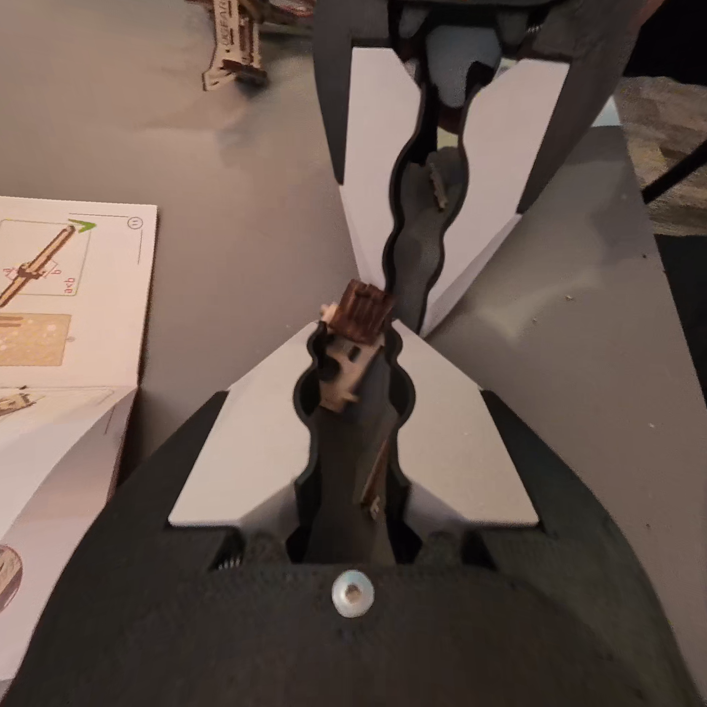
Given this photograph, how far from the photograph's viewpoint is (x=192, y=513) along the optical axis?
6.3 cm

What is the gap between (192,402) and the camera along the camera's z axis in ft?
0.466

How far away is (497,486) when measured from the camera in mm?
68

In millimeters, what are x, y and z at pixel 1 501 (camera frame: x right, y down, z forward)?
(-77, 32, 74)

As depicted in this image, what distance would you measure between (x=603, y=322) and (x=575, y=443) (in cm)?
7.8

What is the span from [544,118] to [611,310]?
0.486ft

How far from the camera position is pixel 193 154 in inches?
7.06

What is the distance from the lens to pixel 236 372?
15.0 centimetres

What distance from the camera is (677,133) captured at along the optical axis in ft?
5.115

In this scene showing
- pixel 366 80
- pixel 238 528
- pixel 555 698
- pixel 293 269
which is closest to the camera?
pixel 555 698

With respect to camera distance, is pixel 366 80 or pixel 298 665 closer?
pixel 298 665

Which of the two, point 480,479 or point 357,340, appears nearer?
point 480,479

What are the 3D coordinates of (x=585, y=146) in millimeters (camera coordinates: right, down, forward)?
(169, -150, 249)

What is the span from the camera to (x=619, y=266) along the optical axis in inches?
8.57

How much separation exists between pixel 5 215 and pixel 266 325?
12.1 cm

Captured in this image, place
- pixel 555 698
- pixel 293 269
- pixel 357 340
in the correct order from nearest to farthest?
pixel 555 698, pixel 357 340, pixel 293 269

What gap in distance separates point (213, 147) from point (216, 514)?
191 mm

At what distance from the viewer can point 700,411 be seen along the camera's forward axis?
7.64 inches

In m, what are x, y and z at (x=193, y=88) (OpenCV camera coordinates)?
(-0.090, -0.148, 0.193)

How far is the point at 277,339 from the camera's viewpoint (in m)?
0.158

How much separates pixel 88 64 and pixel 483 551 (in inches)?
10.97

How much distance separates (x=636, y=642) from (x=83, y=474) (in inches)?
5.77

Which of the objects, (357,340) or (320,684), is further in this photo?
(357,340)
